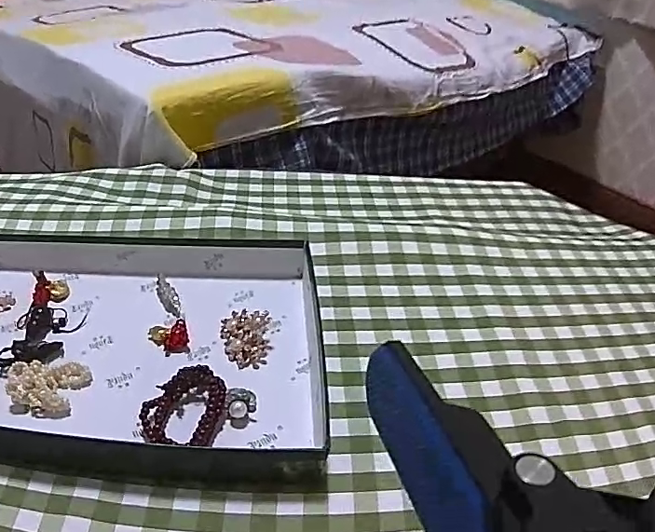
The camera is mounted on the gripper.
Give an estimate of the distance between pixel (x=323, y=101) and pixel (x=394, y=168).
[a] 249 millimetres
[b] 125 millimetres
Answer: a
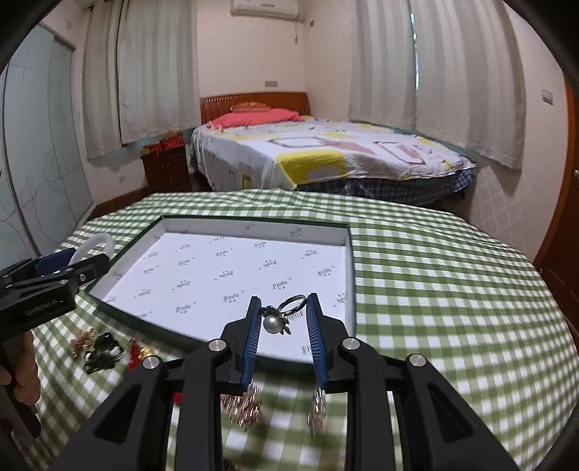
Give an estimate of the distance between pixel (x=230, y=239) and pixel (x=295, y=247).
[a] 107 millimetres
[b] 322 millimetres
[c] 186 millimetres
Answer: a
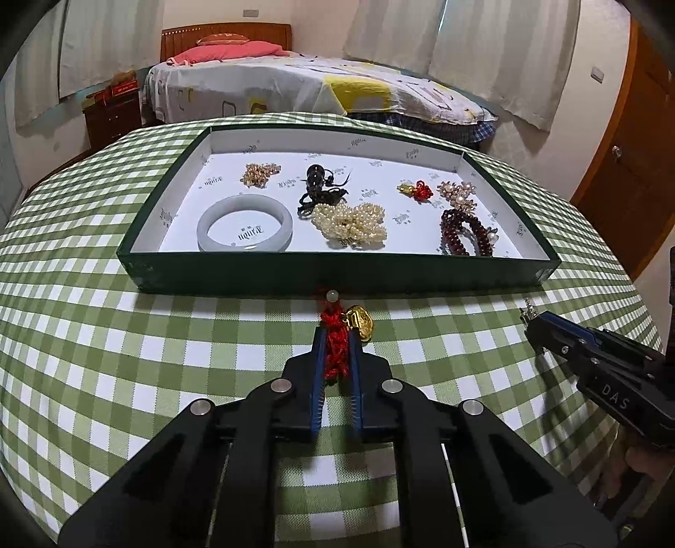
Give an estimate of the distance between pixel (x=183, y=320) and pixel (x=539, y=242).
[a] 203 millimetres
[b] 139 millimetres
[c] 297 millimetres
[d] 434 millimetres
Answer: c
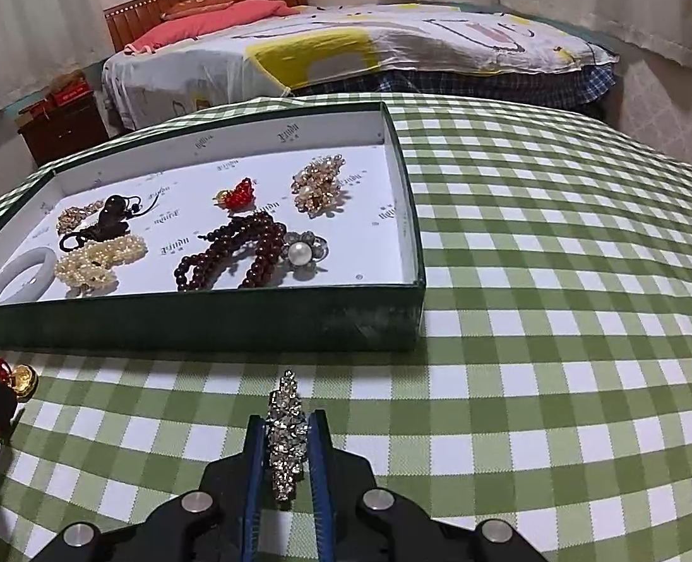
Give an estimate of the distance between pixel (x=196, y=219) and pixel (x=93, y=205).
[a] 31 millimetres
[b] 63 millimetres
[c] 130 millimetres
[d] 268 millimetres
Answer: c
